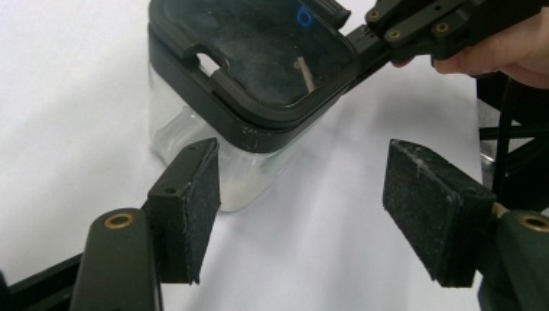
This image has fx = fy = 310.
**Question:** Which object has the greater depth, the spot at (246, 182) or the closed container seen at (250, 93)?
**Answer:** the spot at (246, 182)

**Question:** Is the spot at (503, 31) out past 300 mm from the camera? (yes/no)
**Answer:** no

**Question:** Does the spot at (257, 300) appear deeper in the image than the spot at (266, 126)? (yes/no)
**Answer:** yes

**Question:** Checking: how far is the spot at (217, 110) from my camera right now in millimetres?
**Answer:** ~119 mm

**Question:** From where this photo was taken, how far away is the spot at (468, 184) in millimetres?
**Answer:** ~73 mm

